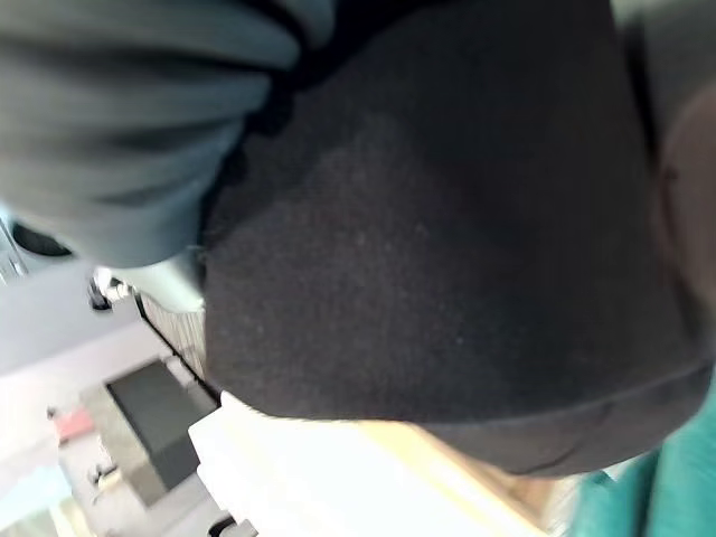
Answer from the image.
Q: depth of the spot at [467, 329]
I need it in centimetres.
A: 6.7 cm
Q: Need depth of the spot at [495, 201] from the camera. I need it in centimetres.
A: 7.9 cm
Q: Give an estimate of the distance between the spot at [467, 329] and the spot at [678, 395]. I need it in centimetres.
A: 11.2 cm
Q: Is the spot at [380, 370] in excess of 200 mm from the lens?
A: no
